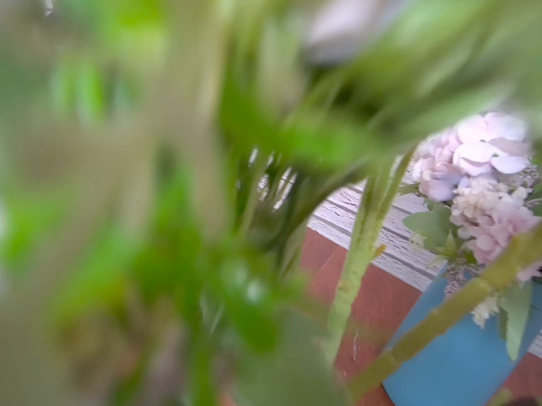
- the blue vase located at (441,388) approach-axis distance ahead of gripper: 9.5 centimeters.
- L/R offset from the jaws to the blue vase located at (441,388): 20.3 centimeters to the right.
- vertical error from the gripper axis to the blue vase located at (441,388), wrist view: 21.6 centimeters down.
